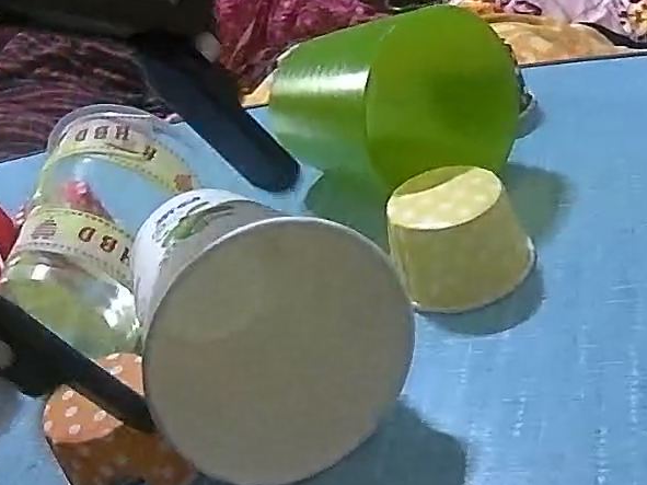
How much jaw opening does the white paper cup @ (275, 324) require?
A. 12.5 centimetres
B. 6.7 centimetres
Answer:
B.
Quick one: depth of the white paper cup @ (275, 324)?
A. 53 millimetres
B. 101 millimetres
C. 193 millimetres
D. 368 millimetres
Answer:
C.
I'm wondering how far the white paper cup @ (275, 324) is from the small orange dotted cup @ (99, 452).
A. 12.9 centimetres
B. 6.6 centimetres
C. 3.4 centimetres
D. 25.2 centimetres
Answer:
B.
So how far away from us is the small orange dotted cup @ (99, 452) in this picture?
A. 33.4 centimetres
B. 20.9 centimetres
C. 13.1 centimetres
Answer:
B.
